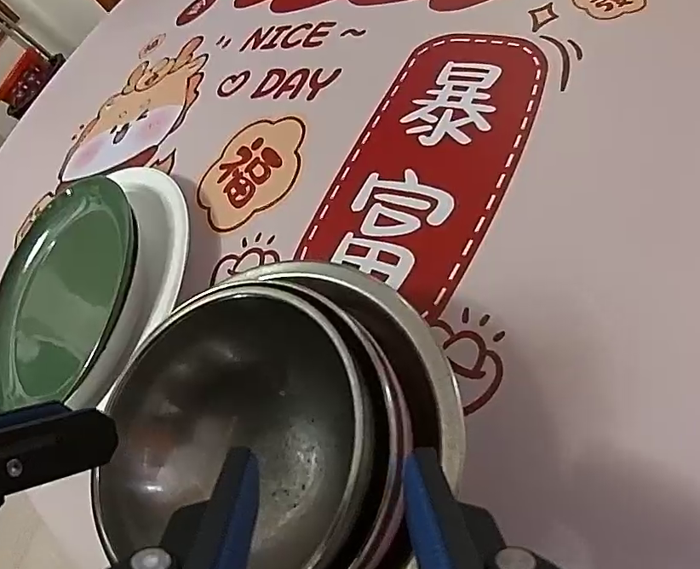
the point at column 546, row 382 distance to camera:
19.1 centimeters
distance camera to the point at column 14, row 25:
139.3 centimeters
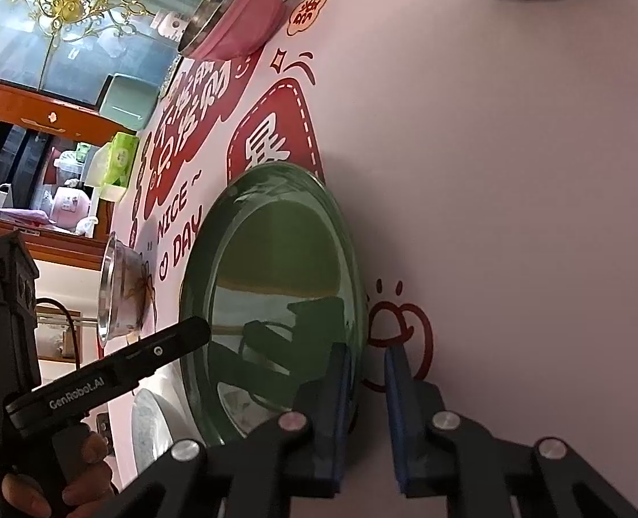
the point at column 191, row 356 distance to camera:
22.8 centimeters
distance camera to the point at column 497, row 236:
10.7 centimeters
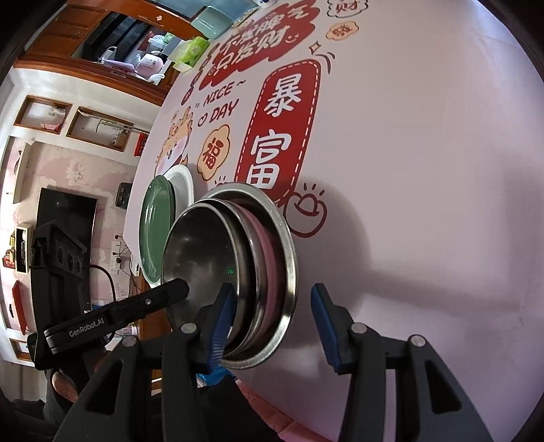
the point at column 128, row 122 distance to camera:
131.2 centimeters
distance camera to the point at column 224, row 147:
26.8 centimeters
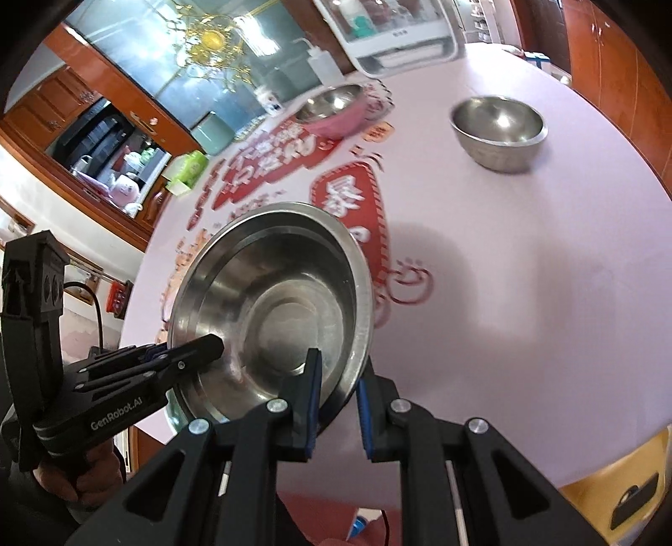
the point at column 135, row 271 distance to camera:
139.2 centimeters
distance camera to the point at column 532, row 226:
18.6 centimeters
